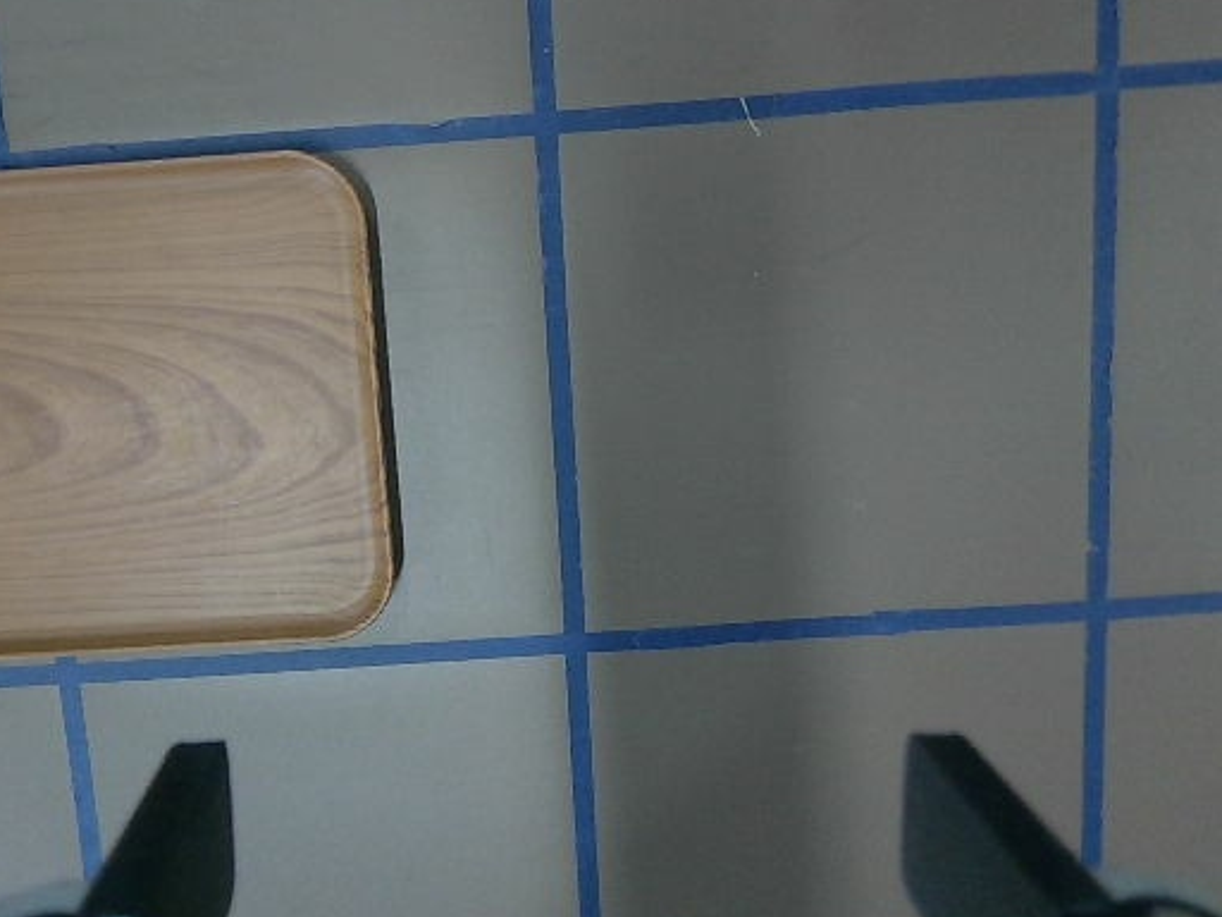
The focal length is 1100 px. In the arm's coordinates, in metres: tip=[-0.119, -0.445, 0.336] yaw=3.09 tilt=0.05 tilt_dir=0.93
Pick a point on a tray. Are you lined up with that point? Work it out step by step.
Tray: at (34, 411)
Going straight down, the gripper lands at: (523, 385)
Error right in the picture ≈ -0.221 m
Error up in the picture ≈ -0.009 m
Picture right, in the arm's axes = (cos(yaw), sin(yaw)) = (cos(3.09), sin(3.09)) = (-0.999, 0.052)
Picture up, in the arm's axes = (-sin(yaw), cos(yaw)) = (-0.052, -0.999)
Move = error right × picture right + error up × picture up = -0.221 × (-0.999, 0.052) + (-0.009) × (-0.052, -0.999) = (0.221, -0.003) m
New position = tip + move = (-0.119, -0.445) + (0.221, -0.003) = (0.102, -0.448) m
Length of the move = √(0.221² + (-0.003)²) = 0.221 m
Lined up (within 0.02 m)? 0.221 ≥ 0.02, so no
